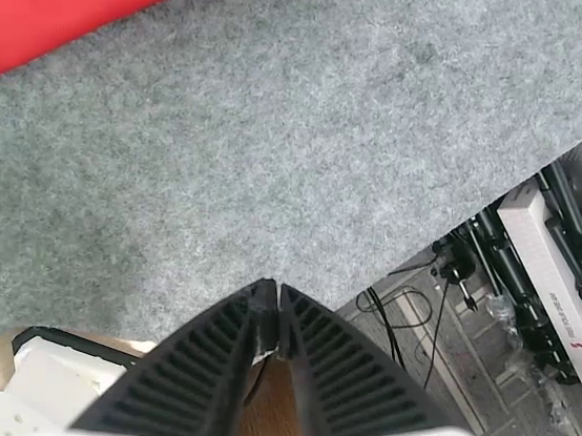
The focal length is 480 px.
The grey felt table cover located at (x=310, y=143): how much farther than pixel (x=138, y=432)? Approximately 18.2 centimetres.
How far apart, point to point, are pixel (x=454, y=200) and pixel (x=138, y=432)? Approximately 24.8 centimetres.
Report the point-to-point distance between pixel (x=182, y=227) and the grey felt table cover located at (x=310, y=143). Approximately 8.3 centimetres.
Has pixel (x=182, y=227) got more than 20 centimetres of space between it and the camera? Yes.
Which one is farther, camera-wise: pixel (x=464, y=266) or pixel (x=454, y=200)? Pixel (x=464, y=266).
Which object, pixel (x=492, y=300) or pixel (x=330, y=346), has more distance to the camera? Pixel (x=492, y=300).
